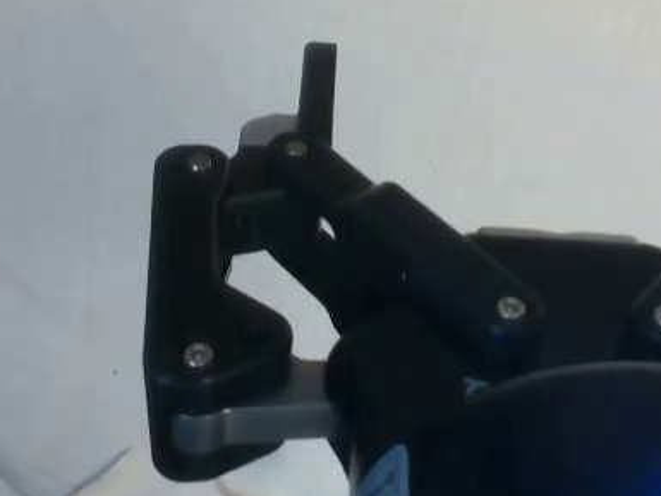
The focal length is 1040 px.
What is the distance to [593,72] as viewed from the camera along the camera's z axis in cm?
55.5

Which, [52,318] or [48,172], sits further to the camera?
[52,318]

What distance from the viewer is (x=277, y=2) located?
21.35 inches

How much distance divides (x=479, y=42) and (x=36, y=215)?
288 millimetres

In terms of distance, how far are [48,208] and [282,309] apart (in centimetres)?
15.7

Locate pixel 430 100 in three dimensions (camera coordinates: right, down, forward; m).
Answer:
(0.055, -0.081, 0.572)

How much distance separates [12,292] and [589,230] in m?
0.37

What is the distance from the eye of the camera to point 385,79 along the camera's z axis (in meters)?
0.57

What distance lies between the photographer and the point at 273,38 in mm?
555

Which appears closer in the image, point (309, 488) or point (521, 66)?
point (521, 66)

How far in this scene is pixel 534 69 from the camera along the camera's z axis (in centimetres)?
55.6

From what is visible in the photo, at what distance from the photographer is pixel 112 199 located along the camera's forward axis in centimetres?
63.1

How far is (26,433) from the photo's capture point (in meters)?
0.77

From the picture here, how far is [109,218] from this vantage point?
640 millimetres

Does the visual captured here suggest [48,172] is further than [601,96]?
Yes

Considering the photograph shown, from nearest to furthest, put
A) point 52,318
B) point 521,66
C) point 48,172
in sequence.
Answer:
1. point 521,66
2. point 48,172
3. point 52,318

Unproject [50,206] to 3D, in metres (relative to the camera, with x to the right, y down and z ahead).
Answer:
(-0.169, -0.025, 0.637)

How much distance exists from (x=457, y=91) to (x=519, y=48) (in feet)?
0.14

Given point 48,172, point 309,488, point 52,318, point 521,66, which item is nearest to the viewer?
point 521,66

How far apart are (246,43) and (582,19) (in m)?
0.18

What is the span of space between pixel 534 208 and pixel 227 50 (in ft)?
0.66

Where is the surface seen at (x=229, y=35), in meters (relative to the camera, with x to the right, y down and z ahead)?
(-0.054, -0.113, 0.556)

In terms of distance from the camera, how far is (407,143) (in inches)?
23.25
